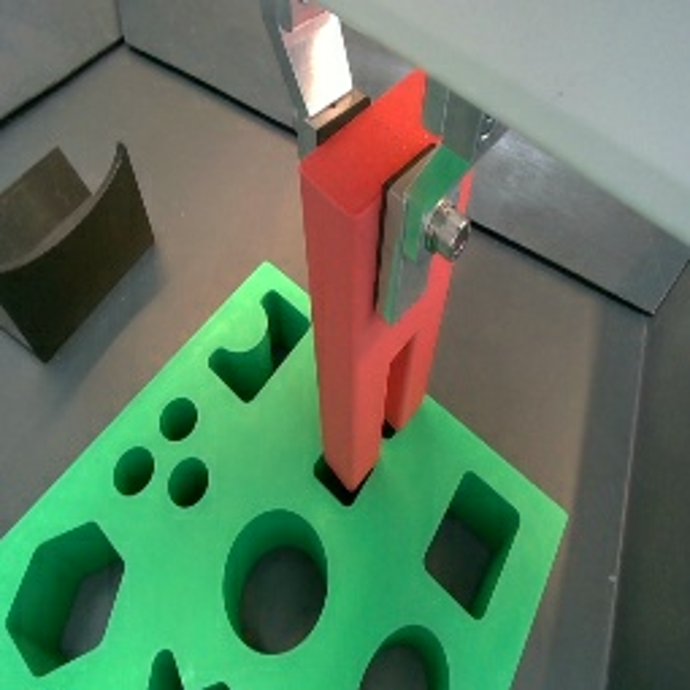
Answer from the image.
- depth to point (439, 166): 0.11 m
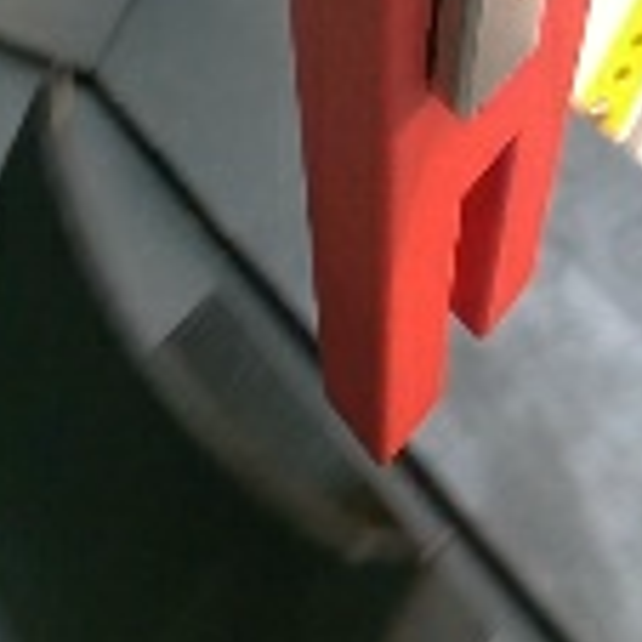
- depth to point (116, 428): 0.19 m
